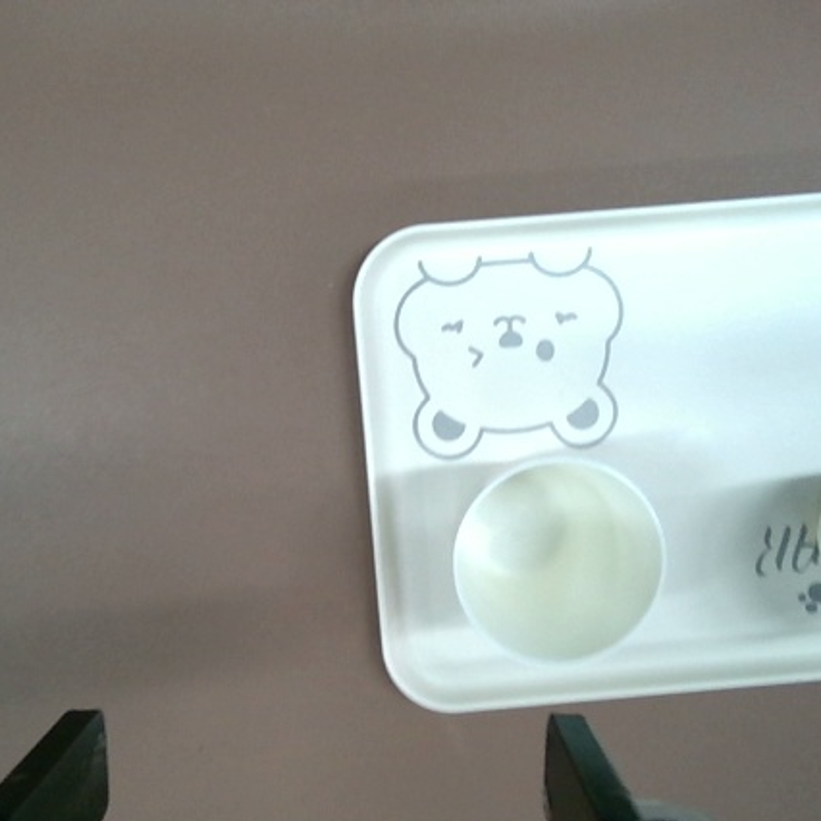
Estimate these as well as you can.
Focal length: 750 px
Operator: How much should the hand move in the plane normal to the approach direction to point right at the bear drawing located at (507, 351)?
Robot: Right 7.2 centimeters and up 10.1 centimeters.
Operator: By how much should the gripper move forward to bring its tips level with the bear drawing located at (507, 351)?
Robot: About 18.5 centimeters.
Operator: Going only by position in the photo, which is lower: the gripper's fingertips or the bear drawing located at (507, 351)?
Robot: The gripper's fingertips.
